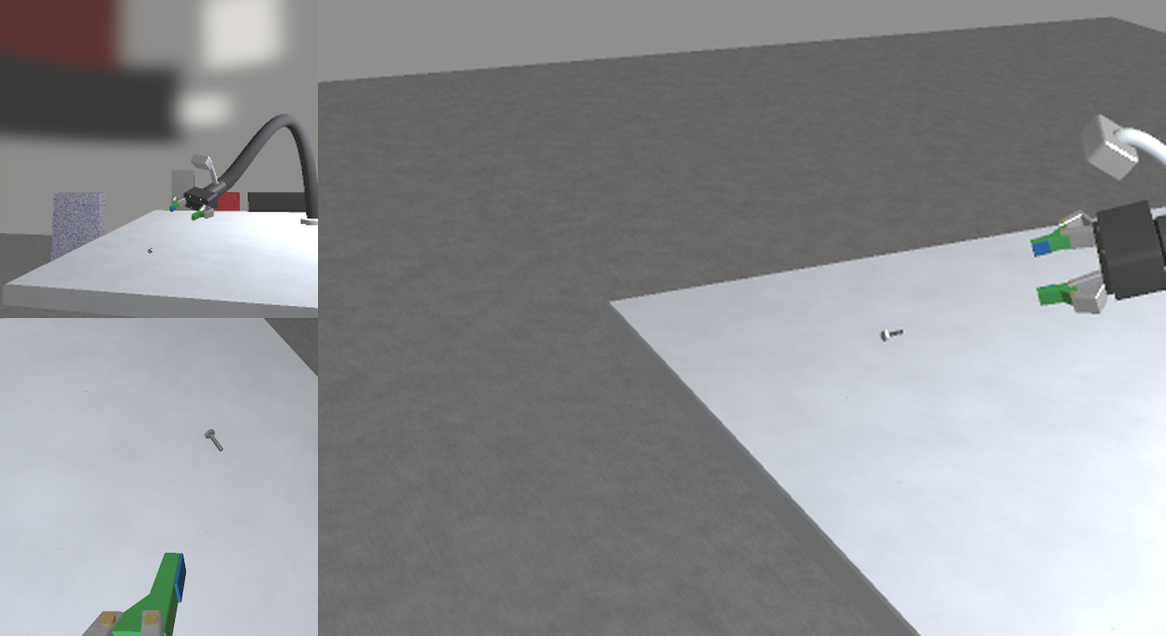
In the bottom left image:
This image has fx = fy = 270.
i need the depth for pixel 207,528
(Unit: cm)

19.4

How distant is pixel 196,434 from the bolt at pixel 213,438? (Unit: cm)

1.7

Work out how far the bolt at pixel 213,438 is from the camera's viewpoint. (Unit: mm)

229

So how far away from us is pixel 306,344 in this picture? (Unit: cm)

185.1

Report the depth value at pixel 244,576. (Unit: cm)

17.6

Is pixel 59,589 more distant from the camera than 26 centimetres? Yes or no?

No.

